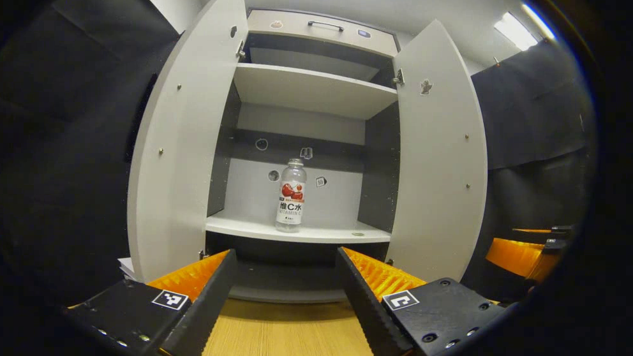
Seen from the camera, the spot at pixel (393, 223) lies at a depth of 503 mm.
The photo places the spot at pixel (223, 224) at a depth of 418 mm.
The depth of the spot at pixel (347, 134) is 735 mm.
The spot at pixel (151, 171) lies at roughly 157 mm from the camera.
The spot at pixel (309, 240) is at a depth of 428 mm.
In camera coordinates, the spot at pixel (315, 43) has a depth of 501 mm.
